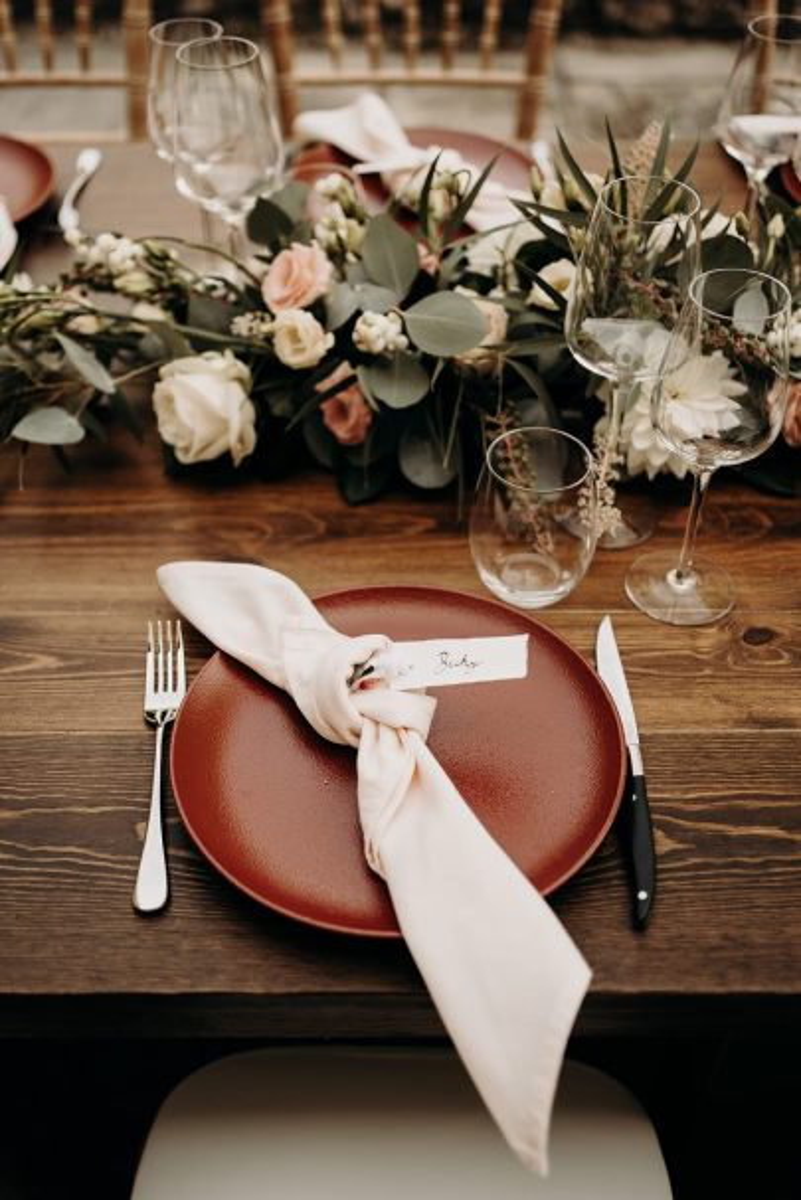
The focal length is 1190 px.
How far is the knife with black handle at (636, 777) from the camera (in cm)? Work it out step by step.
Opposite edges: (605, 616), (648, 920)
True size ≈ 20.9 cm
Size in the image = √((648 - 605)² + (920 - 616)²) = 307 px
Depth = focal length × true size / size in the image = 1190 × 20.9 / 307 = 81.0 cm
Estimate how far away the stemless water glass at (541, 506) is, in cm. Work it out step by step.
Opposite edges: (533, 427), (533, 609)
True size ≈ 14.9 cm
Size in the image = 609 - 427 = 182 px
Depth = focal length × true size / size in the image = 1190 × 14.9 / 182 = 97.4 cm
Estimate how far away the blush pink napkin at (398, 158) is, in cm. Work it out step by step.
Opposite edges: (311, 110), (513, 222)
True size ≈ 28.2 cm
Size in the image = √((513 - 311)² + (222 - 110)²) = 231 px
Depth = focal length × true size / size in the image = 1190 × 28.2 / 231 = 145.3 cm
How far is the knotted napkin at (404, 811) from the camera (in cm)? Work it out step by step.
Opposite edges: (165, 564), (547, 1173)
True size ≈ 43.4 cm
Size in the image = √((547 - 165)² + (1173 - 564)²) = 719 px
Depth = focal length × true size / size in the image = 1190 × 43.4 / 719 = 71.8 cm
